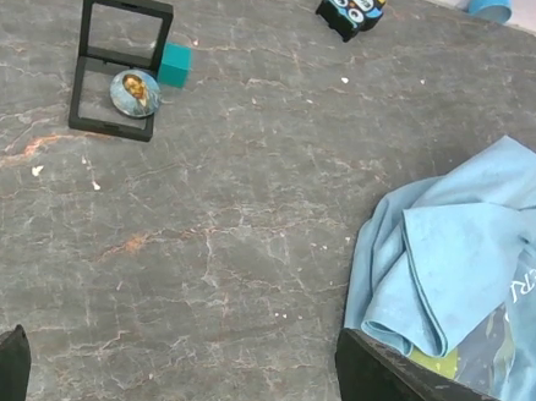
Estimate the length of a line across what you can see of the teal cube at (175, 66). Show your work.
Physical span ≈ 3.6 cm
Edge pixels: (170, 86), (181, 45)
Span in the image = √((181 - 170)² + (86 - 45)²) = 42 px
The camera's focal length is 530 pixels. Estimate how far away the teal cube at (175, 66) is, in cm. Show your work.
Distance = focal length · physical span / span in the image = 530 · 3.6 / 42 = 45.4 cm
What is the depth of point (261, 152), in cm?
47.8
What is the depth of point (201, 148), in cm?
46.3
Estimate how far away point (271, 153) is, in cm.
48.1
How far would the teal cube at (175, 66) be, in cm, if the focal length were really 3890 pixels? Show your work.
Distance = focal length · physical span / span in the image = 3890 · 3.6 / 42 = 333.4 cm
